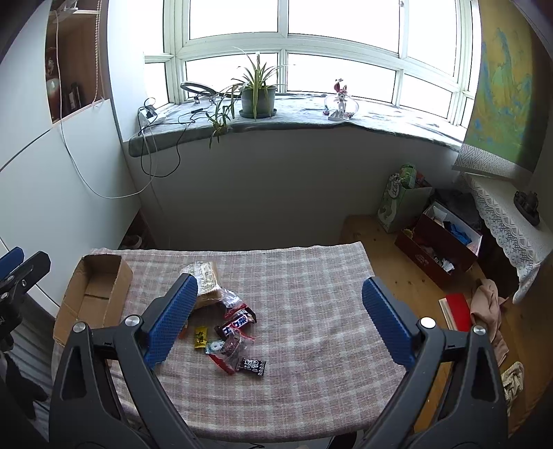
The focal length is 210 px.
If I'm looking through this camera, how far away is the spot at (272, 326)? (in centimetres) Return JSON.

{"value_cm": 36.2}

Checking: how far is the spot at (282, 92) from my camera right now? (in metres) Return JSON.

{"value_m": 1.253}

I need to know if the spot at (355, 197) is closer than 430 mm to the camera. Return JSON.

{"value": false}

